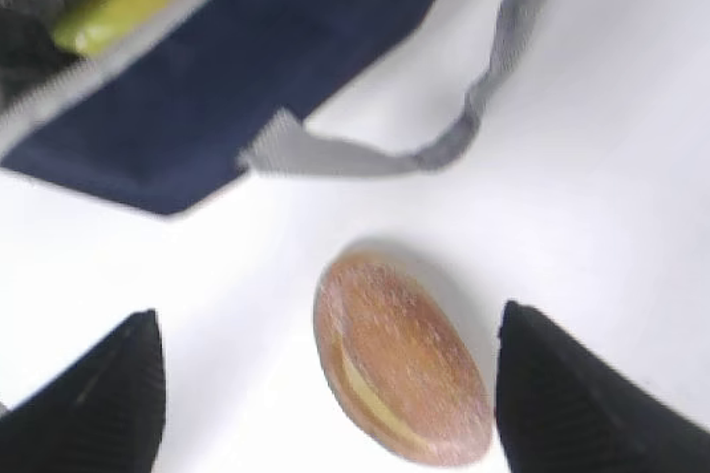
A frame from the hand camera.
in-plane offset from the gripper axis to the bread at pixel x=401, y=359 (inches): right 1.4 / down 4.1
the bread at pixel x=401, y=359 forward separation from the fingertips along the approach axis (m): 0.137
